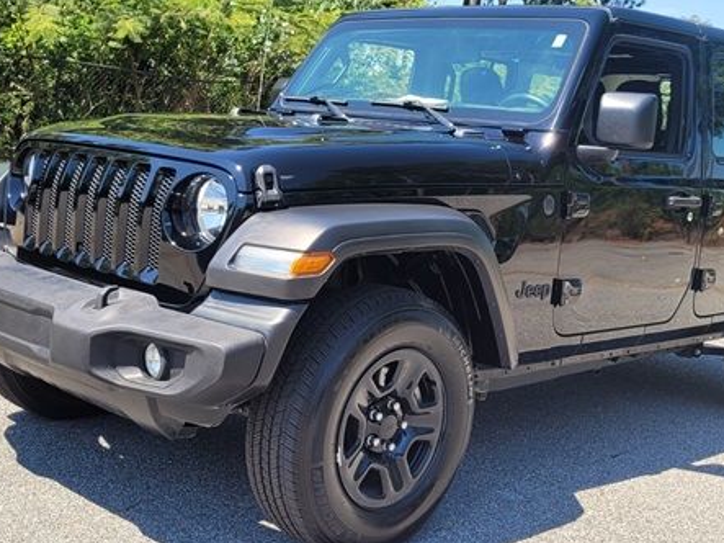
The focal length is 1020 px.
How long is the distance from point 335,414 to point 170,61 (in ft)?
37.6

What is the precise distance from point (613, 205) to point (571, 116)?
1.45 feet

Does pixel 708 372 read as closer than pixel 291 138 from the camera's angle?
No

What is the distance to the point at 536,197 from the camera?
3.90 metres

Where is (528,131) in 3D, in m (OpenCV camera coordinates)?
(0.66, -0.55, 4.02)

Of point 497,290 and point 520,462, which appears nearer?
point 497,290

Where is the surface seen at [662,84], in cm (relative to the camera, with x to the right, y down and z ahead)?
(138, -86, 466)

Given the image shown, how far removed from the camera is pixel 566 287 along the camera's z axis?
13.4 ft

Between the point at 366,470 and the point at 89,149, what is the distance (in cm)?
148

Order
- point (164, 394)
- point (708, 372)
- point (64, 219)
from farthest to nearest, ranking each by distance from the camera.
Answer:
point (708, 372) → point (64, 219) → point (164, 394)

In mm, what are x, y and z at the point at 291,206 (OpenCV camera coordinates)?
(-218, -200, 3149)

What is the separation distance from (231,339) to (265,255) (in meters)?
0.27

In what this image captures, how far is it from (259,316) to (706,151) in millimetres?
2790

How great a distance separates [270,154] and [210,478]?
1.48m

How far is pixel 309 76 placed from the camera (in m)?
4.94

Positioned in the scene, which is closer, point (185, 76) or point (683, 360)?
point (683, 360)

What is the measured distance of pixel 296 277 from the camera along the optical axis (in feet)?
9.76

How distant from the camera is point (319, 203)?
321 cm

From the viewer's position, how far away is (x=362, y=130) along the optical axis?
12.7 ft

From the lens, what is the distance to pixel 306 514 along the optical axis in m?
3.20

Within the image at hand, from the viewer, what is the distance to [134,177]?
133 inches

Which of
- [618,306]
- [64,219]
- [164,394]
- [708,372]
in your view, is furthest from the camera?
[708,372]

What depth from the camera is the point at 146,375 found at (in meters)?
3.09
